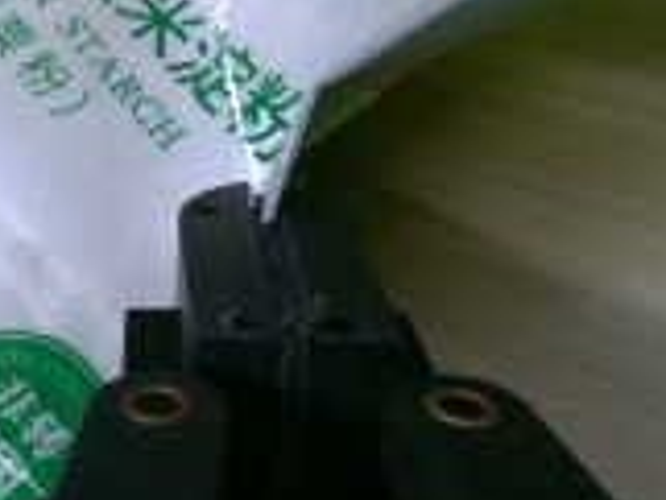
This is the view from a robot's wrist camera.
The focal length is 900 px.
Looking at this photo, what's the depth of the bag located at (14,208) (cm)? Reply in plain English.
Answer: Maybe 10.4 centimeters.
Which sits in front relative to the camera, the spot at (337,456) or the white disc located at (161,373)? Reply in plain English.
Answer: There isn't a white disc in this view.
